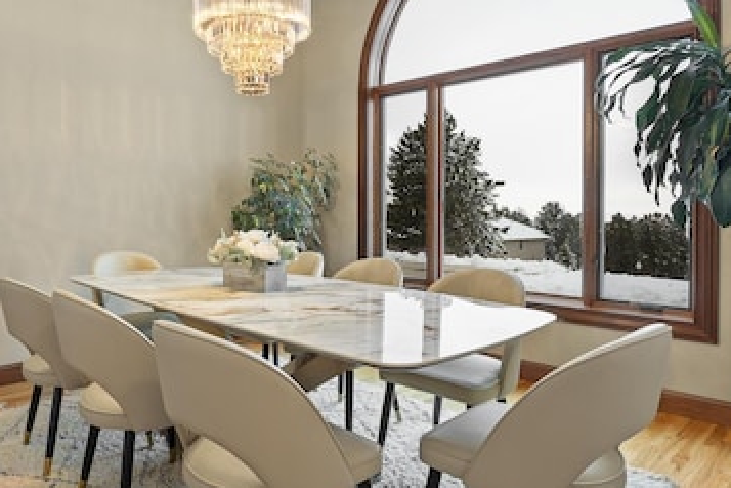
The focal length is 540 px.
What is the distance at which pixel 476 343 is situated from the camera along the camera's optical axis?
1.63m

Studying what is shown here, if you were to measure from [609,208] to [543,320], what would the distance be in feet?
6.15

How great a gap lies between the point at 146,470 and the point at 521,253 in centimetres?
283

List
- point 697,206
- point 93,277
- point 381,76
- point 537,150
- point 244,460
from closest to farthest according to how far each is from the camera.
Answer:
point 244,460
point 93,277
point 697,206
point 537,150
point 381,76

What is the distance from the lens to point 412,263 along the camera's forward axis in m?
4.59

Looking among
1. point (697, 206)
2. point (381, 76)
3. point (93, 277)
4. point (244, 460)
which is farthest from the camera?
point (381, 76)

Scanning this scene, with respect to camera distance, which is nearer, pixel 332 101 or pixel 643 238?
pixel 643 238

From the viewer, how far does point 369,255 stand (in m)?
4.78

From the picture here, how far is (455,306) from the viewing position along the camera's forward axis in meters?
2.25

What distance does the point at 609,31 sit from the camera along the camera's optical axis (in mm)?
3549

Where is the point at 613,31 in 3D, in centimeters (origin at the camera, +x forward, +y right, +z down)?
(353, 149, -131)

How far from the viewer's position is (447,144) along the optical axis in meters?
4.42

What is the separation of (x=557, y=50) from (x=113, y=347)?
3.32m

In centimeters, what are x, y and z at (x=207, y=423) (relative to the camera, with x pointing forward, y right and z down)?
(130, -39, 43)

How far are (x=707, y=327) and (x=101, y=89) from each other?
13.3ft

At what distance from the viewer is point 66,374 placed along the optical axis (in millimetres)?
2000

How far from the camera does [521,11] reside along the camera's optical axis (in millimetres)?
3945

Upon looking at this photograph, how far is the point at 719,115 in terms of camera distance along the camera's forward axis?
2.57 meters

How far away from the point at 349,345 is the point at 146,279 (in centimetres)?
160

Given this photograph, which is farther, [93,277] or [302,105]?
[302,105]

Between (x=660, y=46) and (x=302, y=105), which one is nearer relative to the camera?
(x=660, y=46)

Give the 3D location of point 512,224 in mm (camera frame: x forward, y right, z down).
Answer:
(4078, 1020, -149)

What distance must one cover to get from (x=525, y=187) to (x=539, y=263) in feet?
1.75
